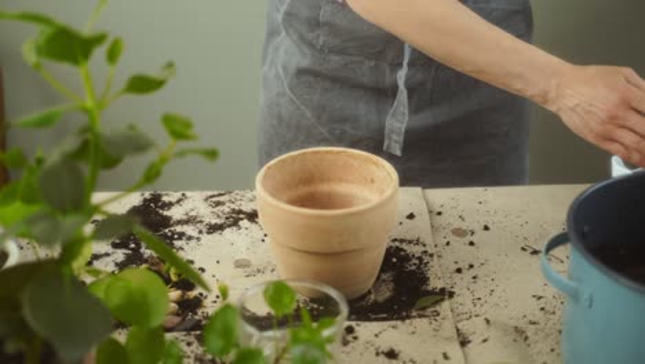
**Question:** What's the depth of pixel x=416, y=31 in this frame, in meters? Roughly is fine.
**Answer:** Around 1.78m.

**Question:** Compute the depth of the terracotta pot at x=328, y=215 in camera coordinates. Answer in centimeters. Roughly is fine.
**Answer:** Around 152cm.

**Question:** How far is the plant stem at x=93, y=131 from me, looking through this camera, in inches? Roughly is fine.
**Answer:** Around 47in.

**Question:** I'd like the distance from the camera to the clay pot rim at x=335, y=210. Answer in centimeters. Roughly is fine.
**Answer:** Around 159cm.

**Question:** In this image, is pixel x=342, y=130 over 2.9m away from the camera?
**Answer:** No.

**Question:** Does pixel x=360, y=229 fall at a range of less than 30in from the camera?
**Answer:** No.

